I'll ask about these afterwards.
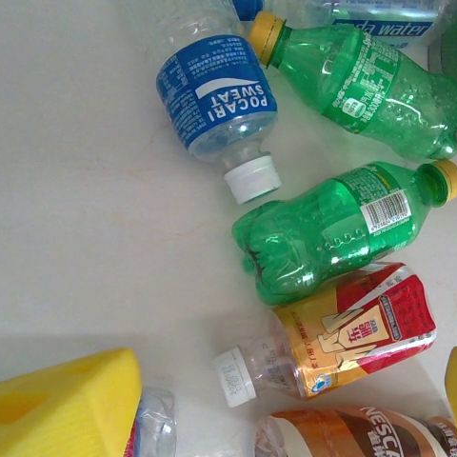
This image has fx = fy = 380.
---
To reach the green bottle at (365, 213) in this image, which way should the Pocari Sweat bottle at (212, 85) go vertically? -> down
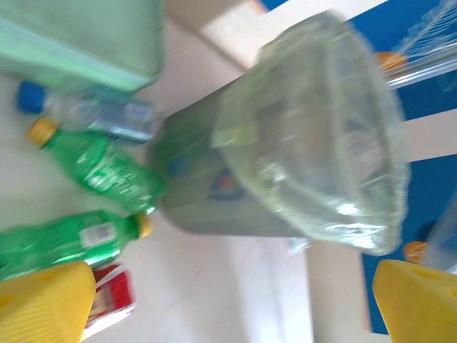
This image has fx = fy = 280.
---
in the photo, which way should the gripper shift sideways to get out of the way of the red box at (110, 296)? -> right
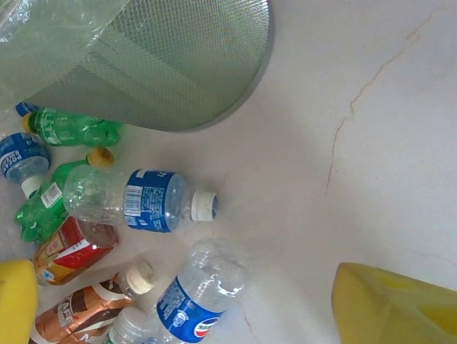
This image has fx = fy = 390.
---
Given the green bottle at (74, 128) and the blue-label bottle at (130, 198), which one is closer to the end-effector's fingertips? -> blue-label bottle
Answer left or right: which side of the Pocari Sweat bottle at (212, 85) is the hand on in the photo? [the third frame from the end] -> right
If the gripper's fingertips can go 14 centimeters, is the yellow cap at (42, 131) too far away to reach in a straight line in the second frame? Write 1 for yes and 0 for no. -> 1
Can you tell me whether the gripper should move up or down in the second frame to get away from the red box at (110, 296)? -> up
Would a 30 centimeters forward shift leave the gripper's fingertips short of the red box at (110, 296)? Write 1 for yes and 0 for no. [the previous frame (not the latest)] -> 0
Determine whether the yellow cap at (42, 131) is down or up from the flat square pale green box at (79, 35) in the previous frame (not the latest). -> down
